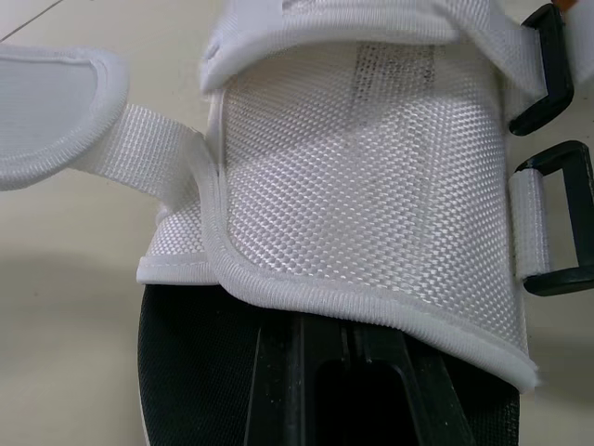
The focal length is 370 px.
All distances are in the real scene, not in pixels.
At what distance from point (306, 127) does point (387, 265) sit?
0.114 feet

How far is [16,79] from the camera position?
0.08 m

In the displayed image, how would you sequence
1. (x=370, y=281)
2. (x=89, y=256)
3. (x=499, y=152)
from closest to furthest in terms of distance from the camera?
(x=370, y=281)
(x=499, y=152)
(x=89, y=256)

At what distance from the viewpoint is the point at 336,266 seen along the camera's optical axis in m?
0.07

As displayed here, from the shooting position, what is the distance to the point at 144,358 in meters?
0.09

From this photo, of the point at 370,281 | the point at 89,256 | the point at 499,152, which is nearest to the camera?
the point at 370,281

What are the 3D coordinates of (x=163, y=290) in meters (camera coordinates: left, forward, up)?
(0.038, 0.100, -0.018)

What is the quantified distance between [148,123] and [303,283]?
0.06 meters

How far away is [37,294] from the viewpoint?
13.5 cm

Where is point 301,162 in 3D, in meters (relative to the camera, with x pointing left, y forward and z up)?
(0.000, 0.077, 0.013)

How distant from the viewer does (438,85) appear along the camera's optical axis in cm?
7.9

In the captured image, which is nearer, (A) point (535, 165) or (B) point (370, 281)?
(B) point (370, 281)

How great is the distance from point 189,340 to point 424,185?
0.07m

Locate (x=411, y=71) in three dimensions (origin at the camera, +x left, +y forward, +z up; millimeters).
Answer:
(-24, 78, 33)

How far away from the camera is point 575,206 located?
76mm

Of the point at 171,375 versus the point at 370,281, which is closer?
the point at 370,281

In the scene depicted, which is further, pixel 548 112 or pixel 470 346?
pixel 548 112

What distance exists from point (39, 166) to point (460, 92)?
0.09 meters

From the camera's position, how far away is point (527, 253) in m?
0.08

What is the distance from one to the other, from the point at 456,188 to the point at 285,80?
0.148 feet

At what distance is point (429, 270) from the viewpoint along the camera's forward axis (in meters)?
0.07

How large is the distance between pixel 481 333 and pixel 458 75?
2.17 inches

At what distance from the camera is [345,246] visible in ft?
0.22
